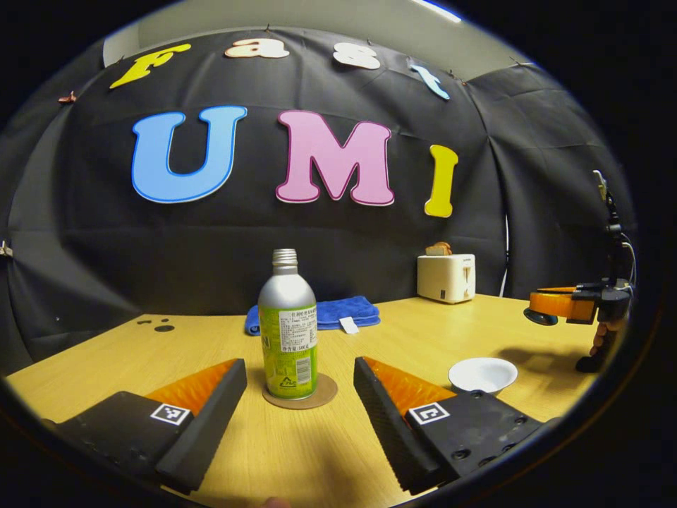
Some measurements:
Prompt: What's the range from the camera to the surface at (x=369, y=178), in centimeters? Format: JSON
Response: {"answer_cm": 63.7}

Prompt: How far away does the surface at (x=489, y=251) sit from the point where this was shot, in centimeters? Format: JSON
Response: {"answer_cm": 86.3}

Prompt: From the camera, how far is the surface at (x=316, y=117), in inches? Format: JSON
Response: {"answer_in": 21.6}

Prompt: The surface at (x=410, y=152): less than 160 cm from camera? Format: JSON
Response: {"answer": true}

